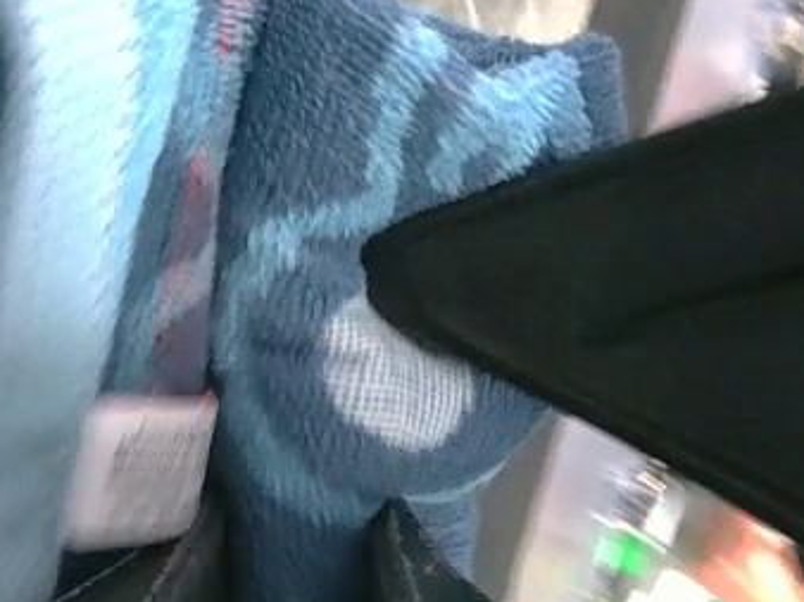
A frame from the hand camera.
lateral correction for the white label seen at (143, 453)	left by 1.8 cm
jaw tip to the blue towel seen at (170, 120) distance	6.9 cm
the white label seen at (143, 453) distance from lens	11.4 cm
